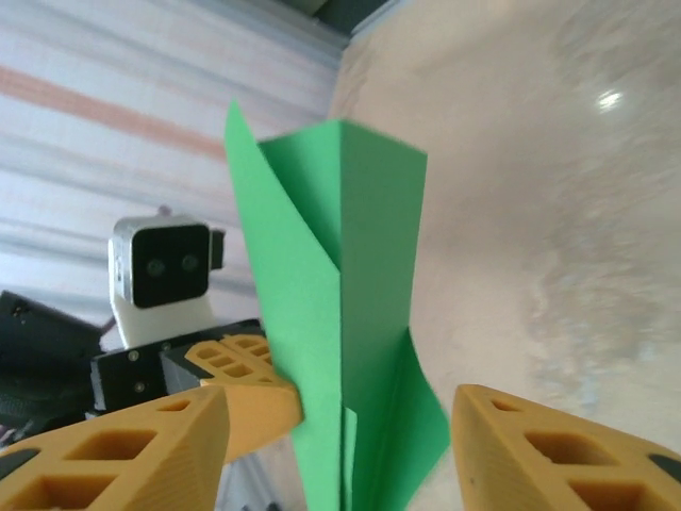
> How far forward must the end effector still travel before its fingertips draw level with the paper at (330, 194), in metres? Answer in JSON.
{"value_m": 0.070}
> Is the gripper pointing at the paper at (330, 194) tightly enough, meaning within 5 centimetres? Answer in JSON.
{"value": true}
